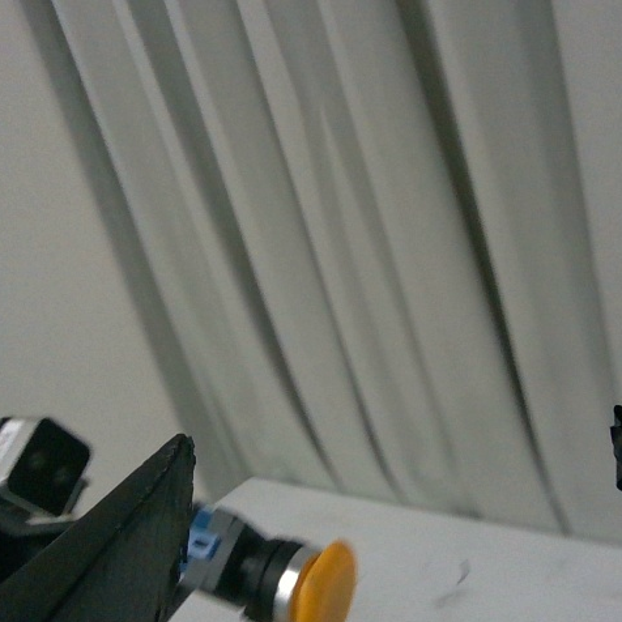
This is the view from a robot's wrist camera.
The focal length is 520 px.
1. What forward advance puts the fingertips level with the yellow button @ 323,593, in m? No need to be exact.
Around 0.05 metres.
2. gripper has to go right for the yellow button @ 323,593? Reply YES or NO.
NO.
